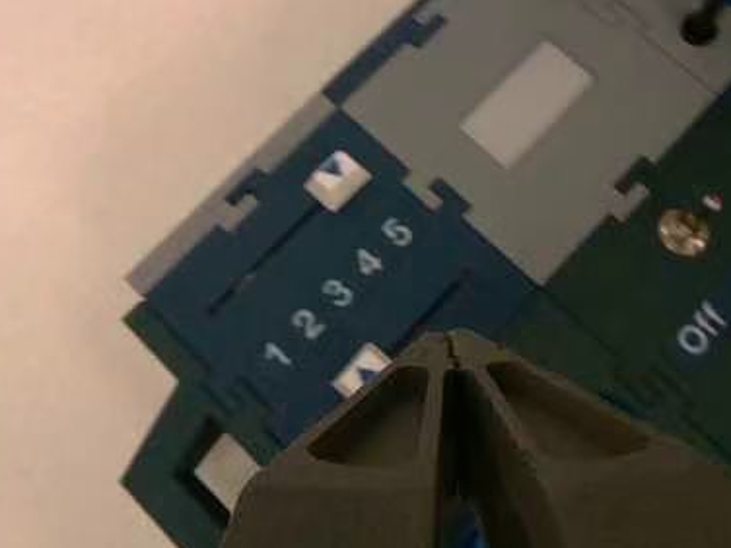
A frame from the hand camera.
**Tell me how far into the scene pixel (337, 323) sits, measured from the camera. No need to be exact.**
Estimated at 30 centimeters.

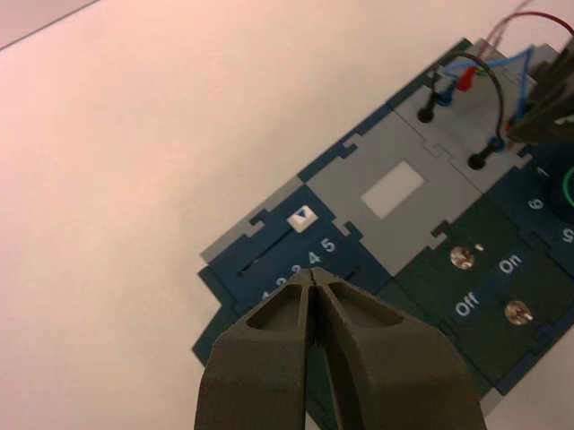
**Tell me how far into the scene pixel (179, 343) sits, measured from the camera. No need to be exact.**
Estimated at 37 centimeters.

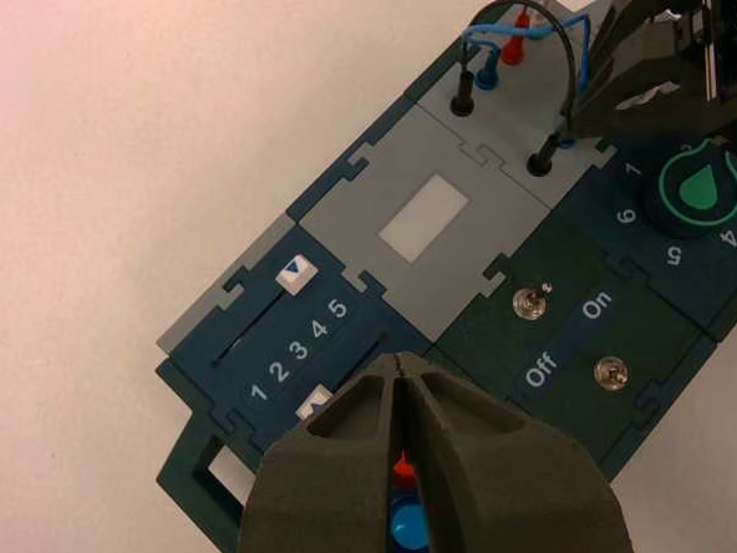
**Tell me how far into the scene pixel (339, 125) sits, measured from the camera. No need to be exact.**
Estimated at 41 centimeters.

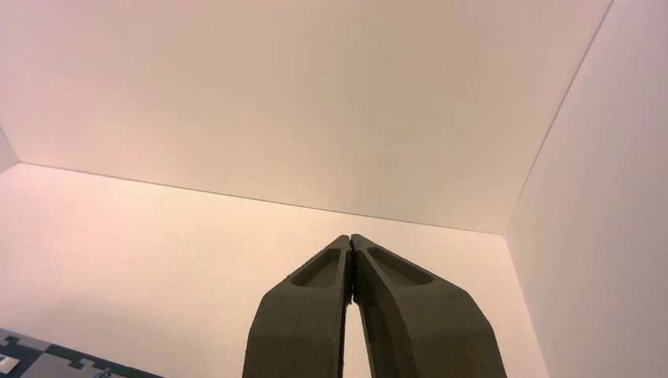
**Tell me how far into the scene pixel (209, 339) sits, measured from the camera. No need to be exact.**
Estimated at 48 centimeters.

